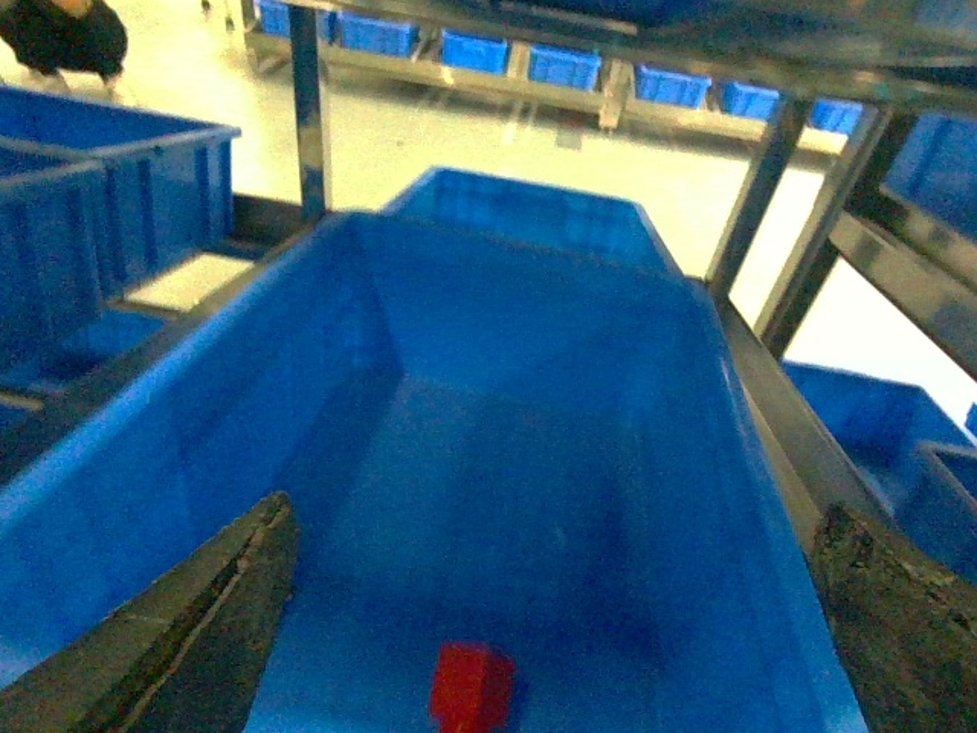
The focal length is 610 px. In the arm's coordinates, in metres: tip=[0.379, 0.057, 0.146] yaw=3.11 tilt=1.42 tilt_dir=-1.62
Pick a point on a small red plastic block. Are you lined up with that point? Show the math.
Small red plastic block: at (473, 678)
Where the gripper would land if it went straight down: below the image
Gap right in the image ~ 0.009 m
Gap up in the image ~ 0.088 m
Image right, in the arm's axes = (cos(yaw), sin(yaw)) = (cos(3.11), sin(3.11)) = (-1.000, 0.032)
Image up, in the arm's axes = (-sin(yaw), cos(yaw)) = (-0.032, -1.000)
Move = gap right * image right + gap up * image up = 0.009 * (-1.000, 0.032) + 0.088 * (-0.032, -1.000) = (-0.012, -0.088) m
Target = tip + move = (0.379, 0.057) + (-0.012, -0.088) = (0.367, -0.031) m
Length of the move = sqrt((-0.012)**2 + (-0.088)**2) = 0.089 m
Lined up (within 0.02 m)? 0.089 >= 0.02, so no
